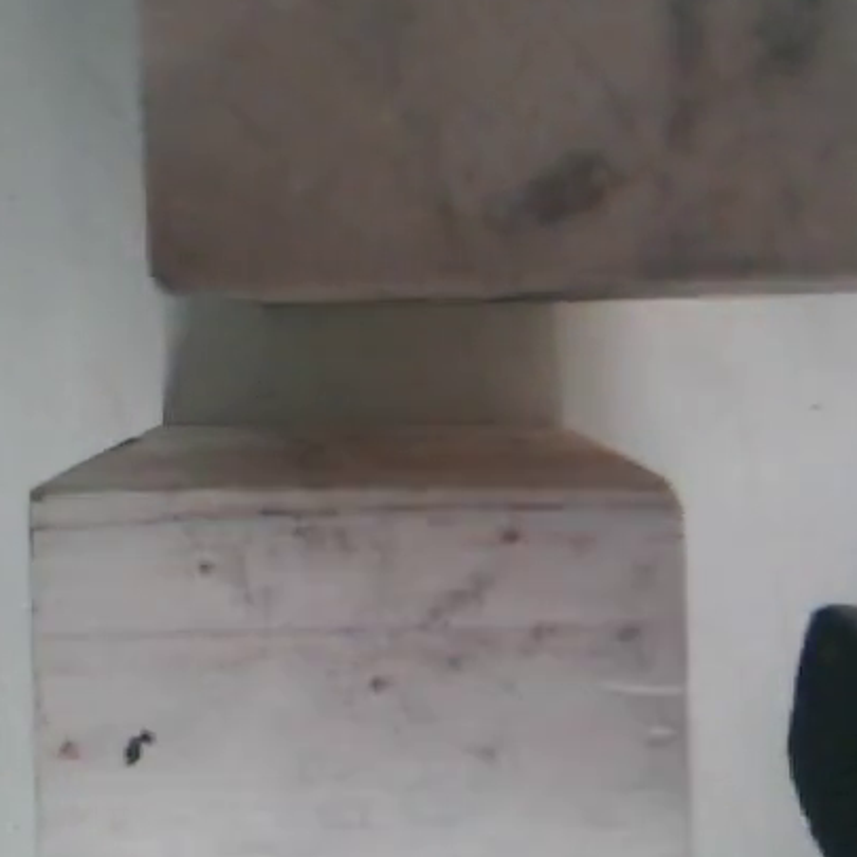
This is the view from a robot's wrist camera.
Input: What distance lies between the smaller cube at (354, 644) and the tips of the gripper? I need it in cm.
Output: about 3.4 cm
